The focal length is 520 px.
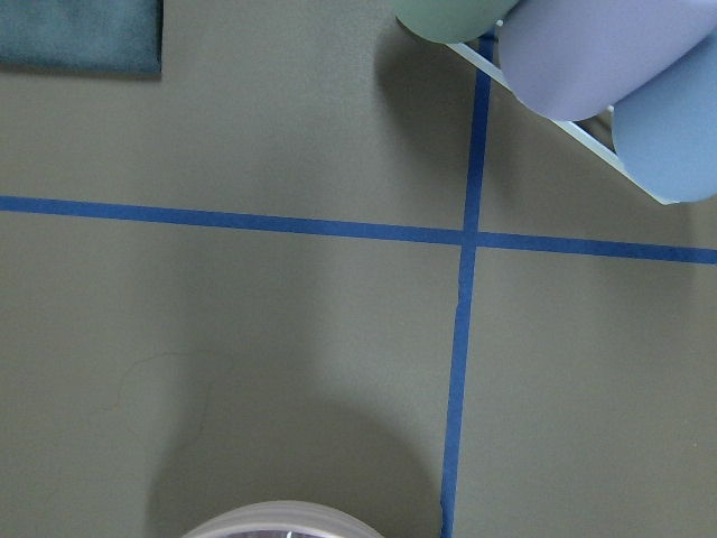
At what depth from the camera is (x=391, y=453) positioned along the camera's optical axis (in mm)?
348

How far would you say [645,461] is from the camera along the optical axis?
34.6cm

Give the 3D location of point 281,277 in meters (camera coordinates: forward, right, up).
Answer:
(0.348, -0.052, -0.007)

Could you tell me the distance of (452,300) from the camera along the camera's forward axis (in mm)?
346

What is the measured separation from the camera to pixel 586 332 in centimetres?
34.5

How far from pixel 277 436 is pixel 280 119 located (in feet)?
0.70

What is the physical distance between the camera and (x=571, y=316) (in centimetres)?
34.5

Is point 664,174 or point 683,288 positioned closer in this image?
point 664,174

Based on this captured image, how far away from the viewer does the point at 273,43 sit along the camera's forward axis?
0.34 metres

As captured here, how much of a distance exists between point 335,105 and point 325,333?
0.15 meters

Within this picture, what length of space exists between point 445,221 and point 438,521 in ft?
0.66

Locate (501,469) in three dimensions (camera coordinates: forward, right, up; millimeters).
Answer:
(347, 95, -135)

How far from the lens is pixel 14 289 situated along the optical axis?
35.0 cm

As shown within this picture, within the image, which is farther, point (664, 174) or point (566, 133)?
point (566, 133)

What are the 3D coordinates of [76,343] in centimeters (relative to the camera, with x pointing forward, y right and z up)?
(35.0, -19.2, -5.2)

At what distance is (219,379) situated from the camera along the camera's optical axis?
349 mm

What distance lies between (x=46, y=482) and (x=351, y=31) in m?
0.37

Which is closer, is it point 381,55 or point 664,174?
point 664,174

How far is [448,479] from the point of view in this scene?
1.142 feet

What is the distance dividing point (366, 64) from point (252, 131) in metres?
0.09

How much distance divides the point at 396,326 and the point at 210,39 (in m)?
0.23
